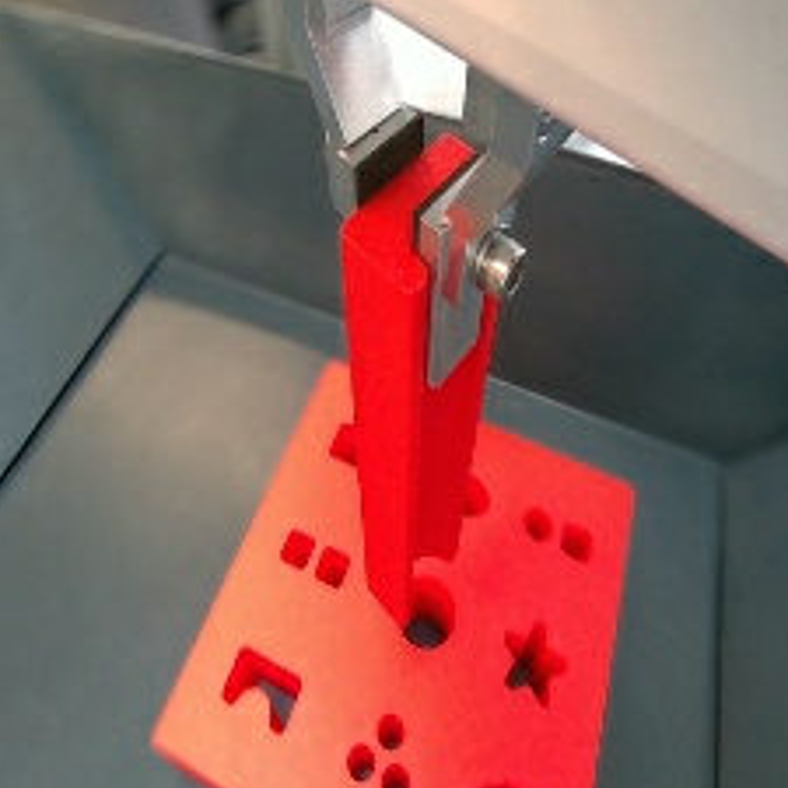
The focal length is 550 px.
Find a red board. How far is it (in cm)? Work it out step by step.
Location: (394, 758)
Edge pixels: (229, 571), (601, 726)
Size in the image = sqrt((601 - 229)**2 + (726 - 571)**2) = 403 px
Physical size ~ 22.9 cm
Distance = focal length * physical size / size in the image = 550 * 22.9 / 403 = 31.3 cm
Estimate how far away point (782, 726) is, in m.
0.314
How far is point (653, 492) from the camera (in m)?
0.424
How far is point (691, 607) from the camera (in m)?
0.382
